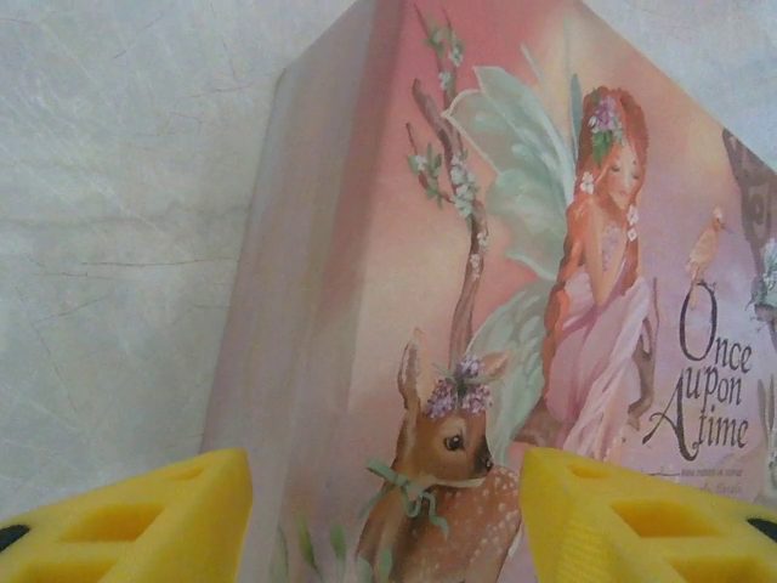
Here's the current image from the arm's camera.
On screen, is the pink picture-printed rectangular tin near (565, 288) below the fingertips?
no
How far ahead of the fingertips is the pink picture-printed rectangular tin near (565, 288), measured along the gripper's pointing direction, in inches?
1.5 inches
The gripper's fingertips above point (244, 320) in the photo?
no
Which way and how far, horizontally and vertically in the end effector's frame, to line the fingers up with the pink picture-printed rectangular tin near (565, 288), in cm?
4.5 centimetres right, then 2.2 centimetres up
